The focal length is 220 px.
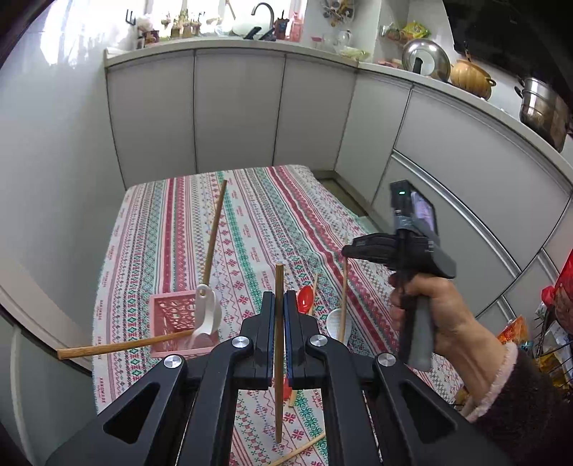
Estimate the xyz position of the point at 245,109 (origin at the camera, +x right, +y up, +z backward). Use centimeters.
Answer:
(-16.2, 61.3, -88.1)

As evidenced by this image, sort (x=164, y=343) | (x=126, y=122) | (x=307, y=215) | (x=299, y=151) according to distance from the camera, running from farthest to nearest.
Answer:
(x=299, y=151) → (x=126, y=122) → (x=307, y=215) → (x=164, y=343)

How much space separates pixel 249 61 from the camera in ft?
2.332

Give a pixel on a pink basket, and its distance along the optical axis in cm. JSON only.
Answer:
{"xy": [168, 312], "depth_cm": 24.9}

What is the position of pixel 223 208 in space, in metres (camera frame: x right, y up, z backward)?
(-0.139, 0.083, -0.525)

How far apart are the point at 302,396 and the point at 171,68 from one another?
3.659ft

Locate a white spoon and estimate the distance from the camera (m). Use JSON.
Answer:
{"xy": [206, 315], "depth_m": 0.220}

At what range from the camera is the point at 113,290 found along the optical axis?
0.314 meters

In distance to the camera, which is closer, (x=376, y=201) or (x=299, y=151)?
(x=376, y=201)

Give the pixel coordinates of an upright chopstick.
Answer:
[278, 344]

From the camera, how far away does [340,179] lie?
50.49 inches

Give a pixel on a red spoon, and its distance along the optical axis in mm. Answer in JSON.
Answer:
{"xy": [306, 295], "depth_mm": 367}

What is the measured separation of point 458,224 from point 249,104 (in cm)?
100.7

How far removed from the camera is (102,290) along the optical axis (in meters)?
0.308

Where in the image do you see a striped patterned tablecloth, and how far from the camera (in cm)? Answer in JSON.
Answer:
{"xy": [250, 222], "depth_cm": 49.7}

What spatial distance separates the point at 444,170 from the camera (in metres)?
0.609

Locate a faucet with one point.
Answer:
[272,14]

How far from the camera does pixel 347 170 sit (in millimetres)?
1188

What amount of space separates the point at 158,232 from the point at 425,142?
942mm

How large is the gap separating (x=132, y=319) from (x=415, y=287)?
405mm

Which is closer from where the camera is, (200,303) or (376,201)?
(200,303)

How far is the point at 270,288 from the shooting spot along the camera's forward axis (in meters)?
0.377

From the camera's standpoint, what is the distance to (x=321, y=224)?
52.1cm
